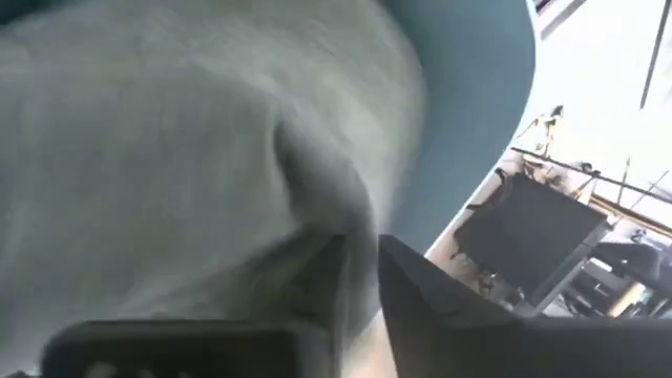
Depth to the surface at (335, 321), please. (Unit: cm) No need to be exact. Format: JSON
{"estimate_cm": 6}
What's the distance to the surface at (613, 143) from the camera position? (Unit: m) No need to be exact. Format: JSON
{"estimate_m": 2.87}
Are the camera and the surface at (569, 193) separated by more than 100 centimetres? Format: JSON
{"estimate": true}
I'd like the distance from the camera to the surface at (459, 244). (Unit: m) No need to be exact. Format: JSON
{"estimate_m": 2.21}
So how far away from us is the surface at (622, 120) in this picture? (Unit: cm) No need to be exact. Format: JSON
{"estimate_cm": 274}
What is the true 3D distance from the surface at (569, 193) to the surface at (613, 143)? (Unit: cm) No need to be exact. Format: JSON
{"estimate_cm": 97}
